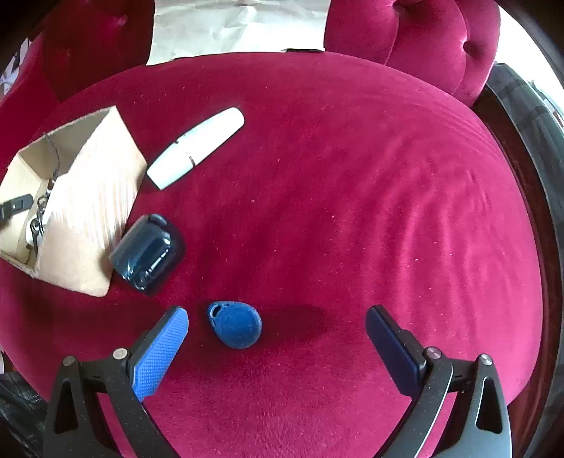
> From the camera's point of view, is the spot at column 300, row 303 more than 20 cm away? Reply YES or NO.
NO
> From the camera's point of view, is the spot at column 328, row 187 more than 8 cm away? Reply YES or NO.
YES
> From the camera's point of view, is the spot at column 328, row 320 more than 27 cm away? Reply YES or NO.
NO
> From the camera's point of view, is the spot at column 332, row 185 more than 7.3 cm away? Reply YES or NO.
YES
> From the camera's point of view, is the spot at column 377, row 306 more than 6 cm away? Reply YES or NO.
YES
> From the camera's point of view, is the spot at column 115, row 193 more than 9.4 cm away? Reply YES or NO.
YES
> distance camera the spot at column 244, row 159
about 16.0 cm
